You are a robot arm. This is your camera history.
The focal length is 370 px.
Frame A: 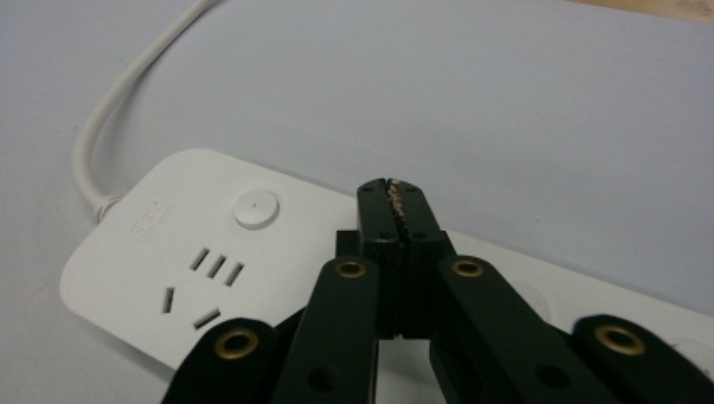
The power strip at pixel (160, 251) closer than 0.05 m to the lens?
nope
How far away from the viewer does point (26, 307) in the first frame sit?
around 0.134 m
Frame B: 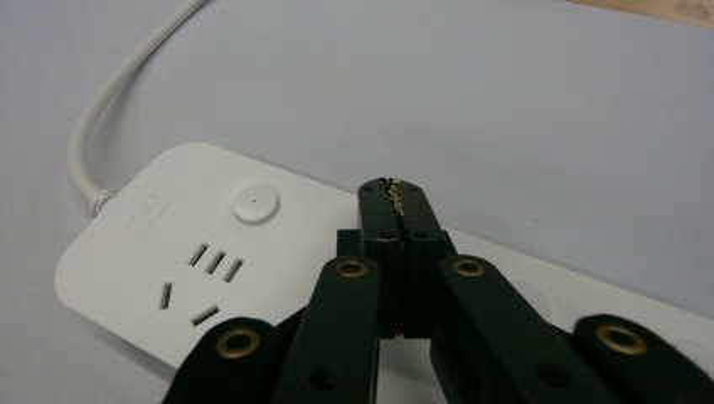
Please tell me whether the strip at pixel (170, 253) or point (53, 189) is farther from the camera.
point (53, 189)
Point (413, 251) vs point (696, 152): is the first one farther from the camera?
nope
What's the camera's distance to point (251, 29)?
around 0.239 m
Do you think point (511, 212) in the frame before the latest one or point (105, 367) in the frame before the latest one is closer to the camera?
point (105, 367) in the frame before the latest one
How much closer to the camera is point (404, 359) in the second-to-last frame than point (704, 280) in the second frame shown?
0.047 m
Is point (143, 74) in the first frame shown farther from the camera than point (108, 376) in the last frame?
yep
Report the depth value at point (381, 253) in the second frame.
around 0.078 m
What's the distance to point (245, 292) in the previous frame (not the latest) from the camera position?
around 0.103 m
